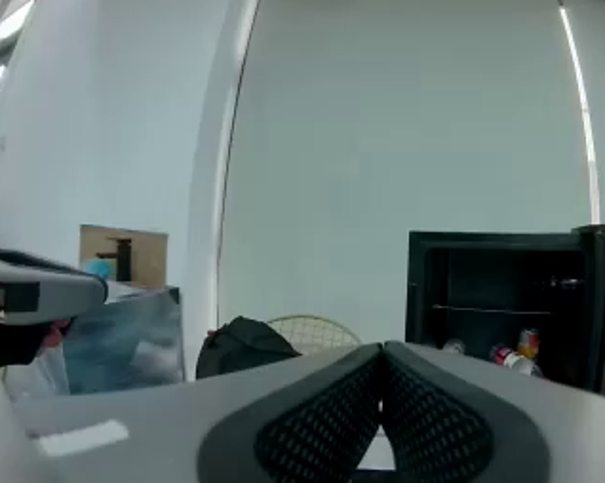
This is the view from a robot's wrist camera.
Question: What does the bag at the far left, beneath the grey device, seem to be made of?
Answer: Thin, see-through plastic

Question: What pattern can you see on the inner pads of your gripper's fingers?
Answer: A grid of small holes or dimples

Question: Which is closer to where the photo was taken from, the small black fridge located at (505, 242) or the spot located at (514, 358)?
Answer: The closer one is the small black fridge.

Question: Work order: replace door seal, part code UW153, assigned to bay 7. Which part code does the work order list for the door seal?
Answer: The work order lists part code UW153.

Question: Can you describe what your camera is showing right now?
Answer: My two dark gripper fingers are over a grey surface, with an open black mini fridge holding a few cans on the right, a dark bag in the middle and a pale wall behind.

